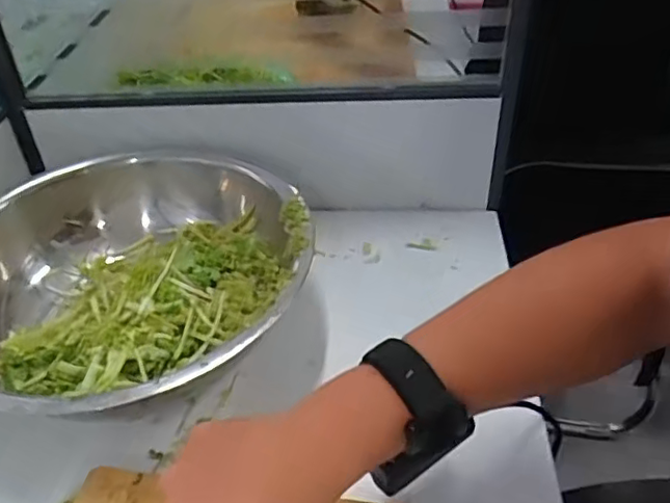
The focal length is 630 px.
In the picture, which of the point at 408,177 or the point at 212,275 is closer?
the point at 212,275

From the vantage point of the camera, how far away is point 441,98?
597 millimetres

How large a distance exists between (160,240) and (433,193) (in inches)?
11.48

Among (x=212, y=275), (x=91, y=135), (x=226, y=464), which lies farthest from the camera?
(x=91, y=135)

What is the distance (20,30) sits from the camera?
59.0 centimetres

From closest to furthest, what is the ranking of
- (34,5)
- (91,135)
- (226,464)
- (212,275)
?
(226,464) < (212,275) < (34,5) < (91,135)

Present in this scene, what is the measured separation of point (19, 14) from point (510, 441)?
0.57 meters

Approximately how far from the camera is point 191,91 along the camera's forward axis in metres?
0.61

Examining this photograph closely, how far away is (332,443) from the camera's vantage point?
33.5cm

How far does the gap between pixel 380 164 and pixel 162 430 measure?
0.34 m

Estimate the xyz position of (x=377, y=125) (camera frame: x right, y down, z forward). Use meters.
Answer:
(0.042, -0.125, 0.627)

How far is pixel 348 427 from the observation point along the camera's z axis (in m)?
0.34

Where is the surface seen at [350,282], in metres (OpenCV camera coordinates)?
(0.015, 0.030, 0.610)

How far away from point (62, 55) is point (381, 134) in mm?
328

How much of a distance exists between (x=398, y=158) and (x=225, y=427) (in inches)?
14.66

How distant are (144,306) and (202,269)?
0.06 metres

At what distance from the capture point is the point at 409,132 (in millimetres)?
631

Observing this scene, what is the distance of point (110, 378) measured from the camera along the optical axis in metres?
0.44

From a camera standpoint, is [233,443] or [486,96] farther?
[486,96]

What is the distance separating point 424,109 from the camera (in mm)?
607

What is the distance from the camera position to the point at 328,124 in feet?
2.07

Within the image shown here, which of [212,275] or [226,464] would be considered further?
[212,275]

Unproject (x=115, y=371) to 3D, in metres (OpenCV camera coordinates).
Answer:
(-0.159, 0.087, 0.449)
